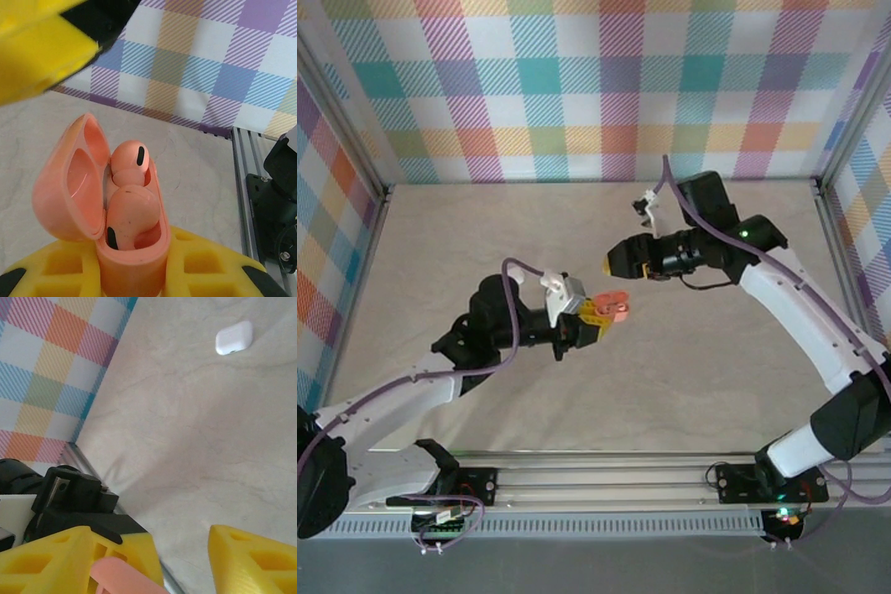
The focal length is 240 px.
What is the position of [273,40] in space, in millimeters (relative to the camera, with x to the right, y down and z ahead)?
(291, -253, 587)

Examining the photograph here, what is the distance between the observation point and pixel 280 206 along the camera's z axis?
0.410 m

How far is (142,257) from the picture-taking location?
61 mm

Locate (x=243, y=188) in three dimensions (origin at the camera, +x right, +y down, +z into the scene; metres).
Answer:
(0.191, 0.082, 0.503)

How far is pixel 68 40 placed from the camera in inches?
4.41

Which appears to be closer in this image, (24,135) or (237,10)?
(24,135)

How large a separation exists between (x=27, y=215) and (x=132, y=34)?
51.3cm

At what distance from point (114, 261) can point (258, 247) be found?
1.307 feet

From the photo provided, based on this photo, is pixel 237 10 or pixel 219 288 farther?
pixel 237 10

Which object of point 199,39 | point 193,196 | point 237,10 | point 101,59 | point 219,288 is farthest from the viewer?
point 101,59

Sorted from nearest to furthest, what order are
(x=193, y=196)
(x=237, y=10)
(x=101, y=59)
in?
(x=193, y=196) → (x=237, y=10) → (x=101, y=59)

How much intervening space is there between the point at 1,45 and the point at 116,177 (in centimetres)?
7.4

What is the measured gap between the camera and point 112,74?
27.89 inches

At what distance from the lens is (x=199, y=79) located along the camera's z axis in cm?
66.6

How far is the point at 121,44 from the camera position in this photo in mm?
656

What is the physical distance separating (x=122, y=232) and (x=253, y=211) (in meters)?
0.439

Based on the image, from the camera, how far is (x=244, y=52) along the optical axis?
2.008 ft

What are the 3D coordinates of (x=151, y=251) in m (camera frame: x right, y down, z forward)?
(0.001, 0.026, 0.062)

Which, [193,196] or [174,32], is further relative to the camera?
[174,32]

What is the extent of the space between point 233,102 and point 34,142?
0.520 metres

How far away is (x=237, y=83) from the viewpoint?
0.653m

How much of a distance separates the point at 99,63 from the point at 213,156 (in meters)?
0.411

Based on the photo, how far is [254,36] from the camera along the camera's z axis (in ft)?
1.934
